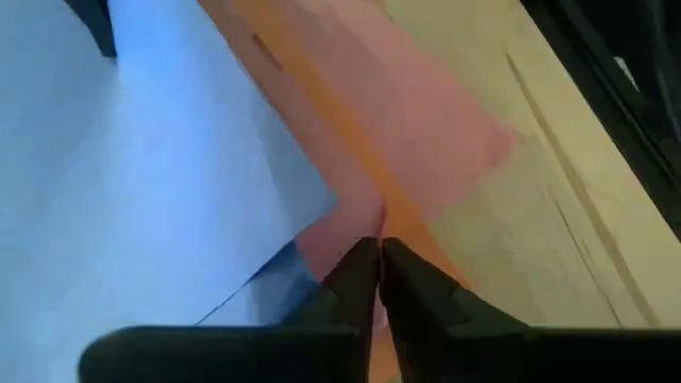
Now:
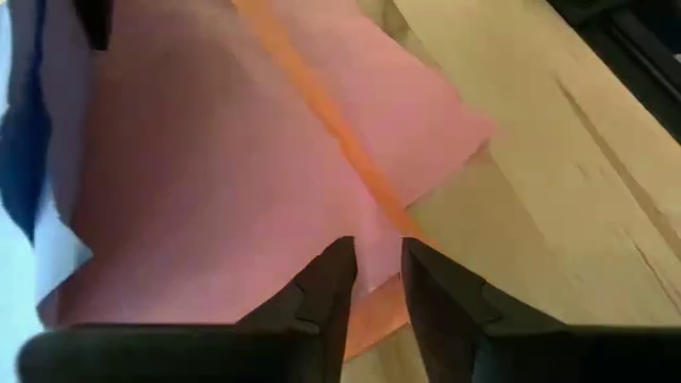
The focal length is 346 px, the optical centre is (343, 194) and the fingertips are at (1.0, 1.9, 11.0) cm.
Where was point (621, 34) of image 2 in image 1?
[565, 18]
